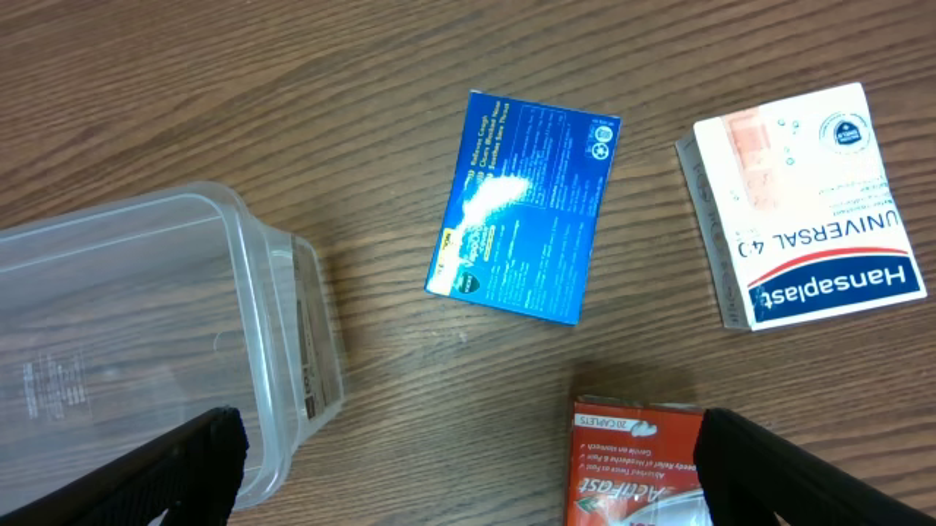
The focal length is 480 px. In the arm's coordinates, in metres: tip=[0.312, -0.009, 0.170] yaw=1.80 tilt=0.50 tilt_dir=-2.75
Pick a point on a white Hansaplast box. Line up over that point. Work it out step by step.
White Hansaplast box: at (805, 234)
Where the gripper would land: (494, 342)
Error right in the picture: about 0.151 m
Error up in the picture: about 0.056 m
Picture right, in the arm's axes = (cos(yaw), sin(yaw)) = (cos(1.80), sin(1.80)) = (-0.227, 0.974)
Picture up, in the arm's axes = (-sin(yaw), cos(yaw)) = (-0.974, -0.227)
Move = error right * picture right + error up * picture up = 0.151 * (-0.227, 0.974) + 0.056 * (-0.974, -0.227) = (-0.089, 0.134) m
New position = tip + move = (0.312, -0.009) + (-0.089, 0.134) = (0.223, 0.125) m
Length of the move = sqrt((-0.089)^2 + 0.134^2) = 0.161 m
Lined up to begin with (within 0.02 m)? 0.161 >= 0.02, so no
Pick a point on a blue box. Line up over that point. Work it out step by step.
Blue box: at (512, 256)
Where the gripper would land: (494, 342)
Error right in the picture: about 0.011 m
Error up in the picture: about 0.048 m
Picture right, in the arm's axes = (cos(yaw), sin(yaw)) = (cos(1.80), sin(1.80)) = (-0.227, 0.974)
Picture up, in the arm's axes = (-sin(yaw), cos(yaw)) = (-0.974, -0.227)
Move = error right * picture right + error up * picture up = 0.011 * (-0.227, 0.974) + 0.048 * (-0.974, -0.227) = (-0.049, 0.000) m
New position = tip + move = (0.312, -0.009) + (-0.049, 0.000) = (0.263, -0.009) m
Length of the move = sqrt((-0.049)^2 + 0.000^2) = 0.049 m
Lined up to begin with (within 0.02 m)? 0.049 >= 0.02, so no
